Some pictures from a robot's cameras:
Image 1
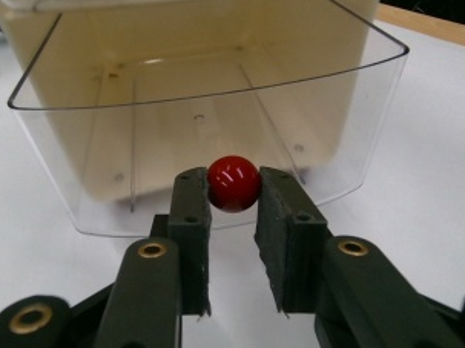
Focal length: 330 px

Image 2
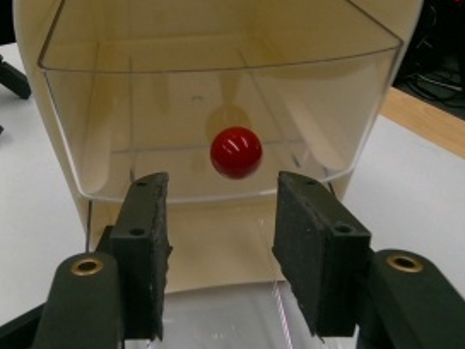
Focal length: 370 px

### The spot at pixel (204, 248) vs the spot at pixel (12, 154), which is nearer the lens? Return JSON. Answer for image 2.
{"result": "spot at pixel (204, 248)"}

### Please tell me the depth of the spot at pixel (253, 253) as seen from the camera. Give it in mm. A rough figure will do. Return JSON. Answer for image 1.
{"result_mm": 153}

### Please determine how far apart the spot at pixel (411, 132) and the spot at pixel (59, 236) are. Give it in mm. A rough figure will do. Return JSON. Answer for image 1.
{"result_mm": 211}

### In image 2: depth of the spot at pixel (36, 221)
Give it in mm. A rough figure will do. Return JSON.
{"result_mm": 263}

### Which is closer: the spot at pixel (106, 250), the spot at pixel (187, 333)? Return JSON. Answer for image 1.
{"result": "spot at pixel (187, 333)"}

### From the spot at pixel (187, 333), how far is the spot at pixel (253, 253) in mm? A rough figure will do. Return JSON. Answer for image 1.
{"result_mm": 45}

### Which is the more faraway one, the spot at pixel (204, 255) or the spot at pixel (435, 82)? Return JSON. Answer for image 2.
{"result": "spot at pixel (435, 82)"}

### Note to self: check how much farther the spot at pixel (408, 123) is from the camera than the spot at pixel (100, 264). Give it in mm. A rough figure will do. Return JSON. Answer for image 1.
{"result_mm": 73}

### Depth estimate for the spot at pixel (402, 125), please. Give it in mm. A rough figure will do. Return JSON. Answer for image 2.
{"result_mm": 416}

